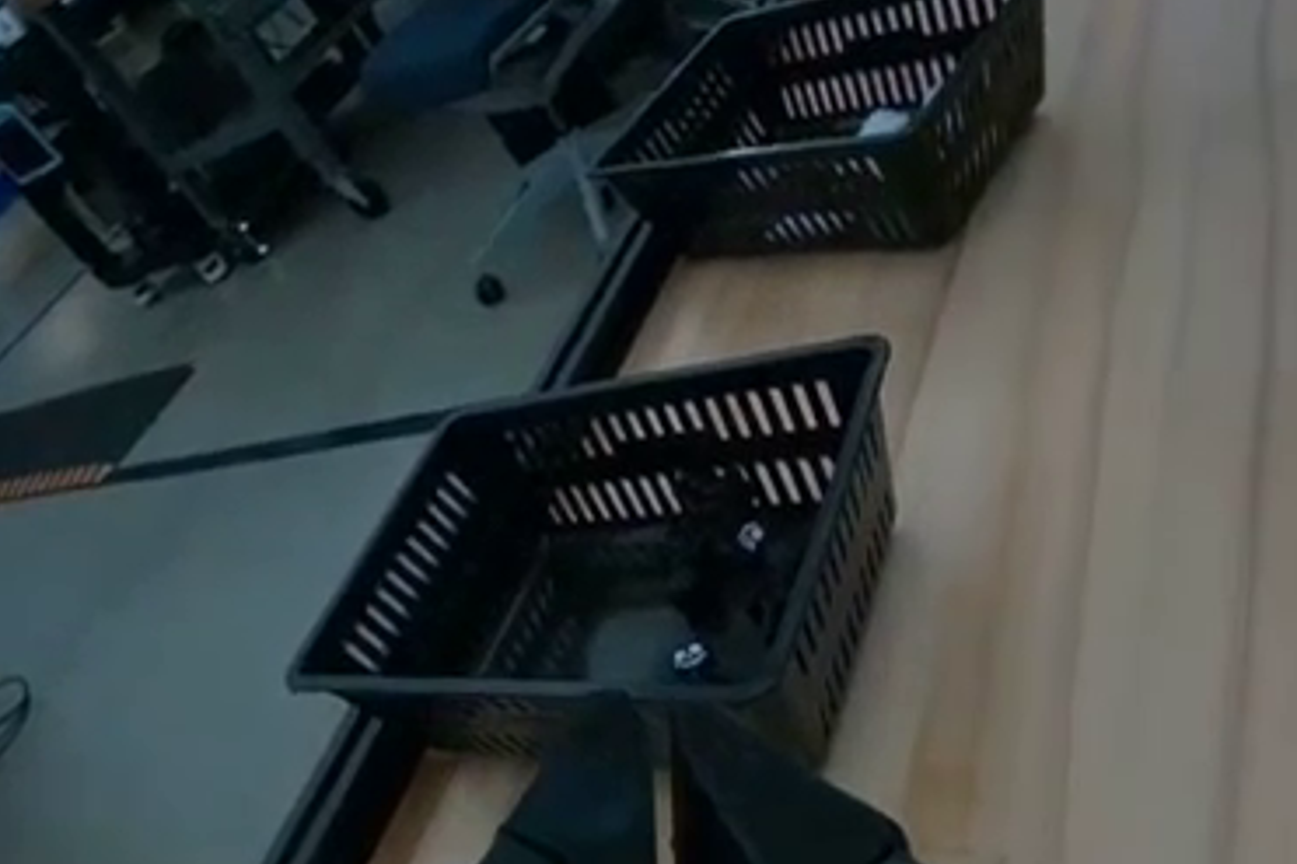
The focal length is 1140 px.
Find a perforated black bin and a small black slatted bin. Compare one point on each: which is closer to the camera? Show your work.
Perforated black bin: pixel (641, 519), depth ≈ 36.1 cm
Small black slatted bin: pixel (749, 166), depth ≈ 40.5 cm
Compare the depths: 36.1 < 40.5
Closer: perforated black bin
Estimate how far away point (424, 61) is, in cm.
220.7
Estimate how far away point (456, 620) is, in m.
0.356
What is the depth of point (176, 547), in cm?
255.0
